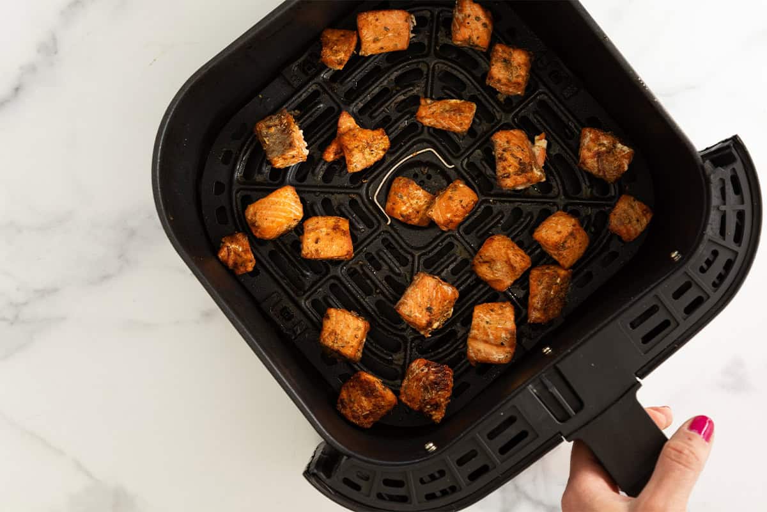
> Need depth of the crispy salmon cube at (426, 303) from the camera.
534 mm.
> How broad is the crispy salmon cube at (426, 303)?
30 mm.
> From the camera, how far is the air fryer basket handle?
481 mm.
